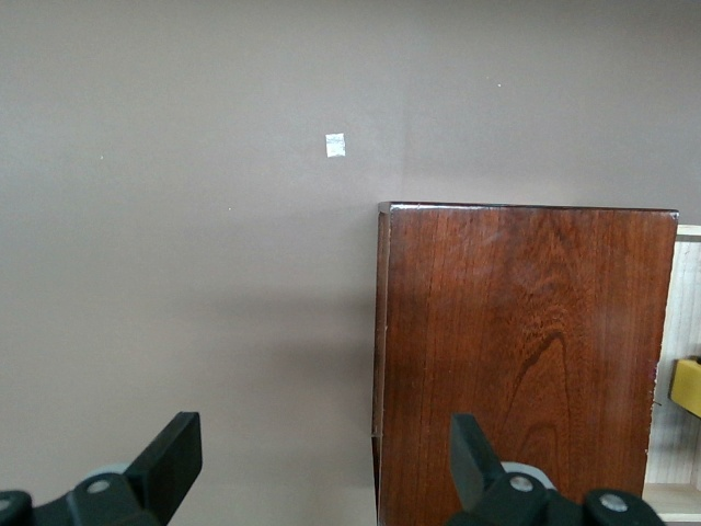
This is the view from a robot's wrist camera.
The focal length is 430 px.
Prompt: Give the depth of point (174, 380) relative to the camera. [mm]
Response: Approximately 607 mm

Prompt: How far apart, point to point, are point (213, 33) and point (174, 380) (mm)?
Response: Approximately 476 mm

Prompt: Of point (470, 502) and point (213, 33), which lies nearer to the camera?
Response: Point (470, 502)

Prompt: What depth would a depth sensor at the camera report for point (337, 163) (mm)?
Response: Approximately 568 mm

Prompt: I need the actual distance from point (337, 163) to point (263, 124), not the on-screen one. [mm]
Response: Approximately 111 mm

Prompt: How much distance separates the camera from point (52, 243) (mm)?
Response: Approximately 580 mm

